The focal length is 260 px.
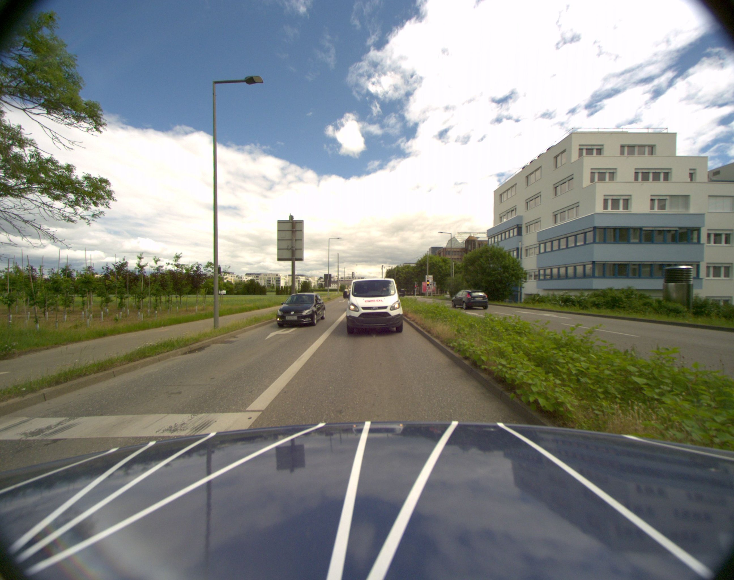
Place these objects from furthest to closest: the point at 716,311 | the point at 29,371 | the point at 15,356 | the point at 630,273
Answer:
1. the point at 630,273
2. the point at 716,311
3. the point at 15,356
4. the point at 29,371

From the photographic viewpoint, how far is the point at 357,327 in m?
8.27

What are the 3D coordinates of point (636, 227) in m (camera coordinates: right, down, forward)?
(28.30, -6.85, 27.19)

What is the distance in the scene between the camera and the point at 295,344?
8.21 m

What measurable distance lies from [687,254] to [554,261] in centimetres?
1144

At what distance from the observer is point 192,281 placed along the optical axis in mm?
25004

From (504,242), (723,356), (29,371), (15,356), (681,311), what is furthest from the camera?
(504,242)

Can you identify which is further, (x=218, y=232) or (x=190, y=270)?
(x=190, y=270)

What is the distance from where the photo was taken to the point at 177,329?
14.8 m

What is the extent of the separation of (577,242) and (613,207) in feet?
21.0

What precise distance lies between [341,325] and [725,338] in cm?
1290

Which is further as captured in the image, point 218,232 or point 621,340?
point 218,232

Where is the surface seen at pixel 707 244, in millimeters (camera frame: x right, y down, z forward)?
(37377, -5282, 28433)

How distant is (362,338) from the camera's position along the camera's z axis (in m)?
8.89

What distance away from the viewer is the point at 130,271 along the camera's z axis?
26.5 metres

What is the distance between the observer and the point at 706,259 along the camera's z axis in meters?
28.2

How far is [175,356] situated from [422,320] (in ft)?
26.1

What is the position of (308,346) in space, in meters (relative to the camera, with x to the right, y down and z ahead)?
(-1.81, 1.61, 7.77)

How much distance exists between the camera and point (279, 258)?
21843mm

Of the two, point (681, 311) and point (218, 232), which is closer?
point (218, 232)

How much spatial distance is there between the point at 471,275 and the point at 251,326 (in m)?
23.6

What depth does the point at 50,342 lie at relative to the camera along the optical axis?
1008 cm

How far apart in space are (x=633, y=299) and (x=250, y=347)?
2656 centimetres
